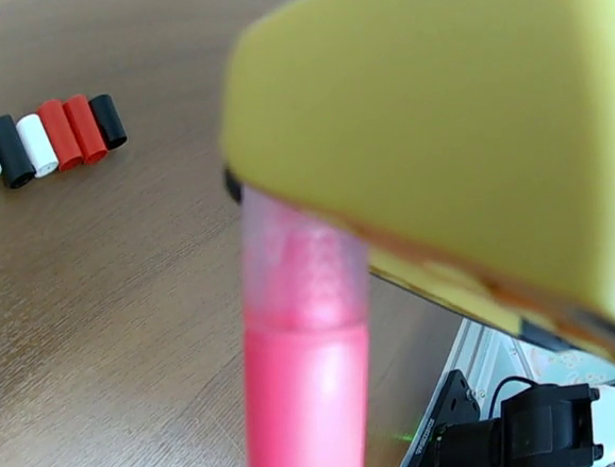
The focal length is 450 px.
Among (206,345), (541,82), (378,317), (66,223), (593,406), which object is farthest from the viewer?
(378,317)

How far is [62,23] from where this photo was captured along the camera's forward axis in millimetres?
239

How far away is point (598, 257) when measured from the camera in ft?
0.073

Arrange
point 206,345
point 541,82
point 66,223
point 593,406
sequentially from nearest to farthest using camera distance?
point 541,82
point 66,223
point 206,345
point 593,406

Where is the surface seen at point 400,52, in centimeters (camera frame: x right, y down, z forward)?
(0.7, -1.3, 3.0)

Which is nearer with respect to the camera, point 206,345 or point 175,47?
point 206,345

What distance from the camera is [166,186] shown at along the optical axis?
10.28 inches

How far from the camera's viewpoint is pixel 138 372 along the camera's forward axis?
0.206 meters

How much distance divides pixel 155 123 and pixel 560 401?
349 millimetres

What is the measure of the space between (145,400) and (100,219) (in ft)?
0.319

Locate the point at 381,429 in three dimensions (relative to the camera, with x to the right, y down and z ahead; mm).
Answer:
(57, 150, 320)

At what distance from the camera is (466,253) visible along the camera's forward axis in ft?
0.091

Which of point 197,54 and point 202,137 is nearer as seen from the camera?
point 202,137

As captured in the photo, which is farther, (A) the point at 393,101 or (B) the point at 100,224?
(B) the point at 100,224

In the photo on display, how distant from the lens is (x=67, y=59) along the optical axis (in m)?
0.235

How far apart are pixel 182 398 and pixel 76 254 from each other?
0.093m

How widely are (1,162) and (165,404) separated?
14.9 cm

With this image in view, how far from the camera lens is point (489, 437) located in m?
0.305

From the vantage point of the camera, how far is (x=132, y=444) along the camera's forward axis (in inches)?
7.36

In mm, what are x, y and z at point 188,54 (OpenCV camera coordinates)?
(-91, -139, 318)

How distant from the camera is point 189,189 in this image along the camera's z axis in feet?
0.899

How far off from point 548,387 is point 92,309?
31.7cm

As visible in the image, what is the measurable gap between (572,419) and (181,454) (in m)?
0.275
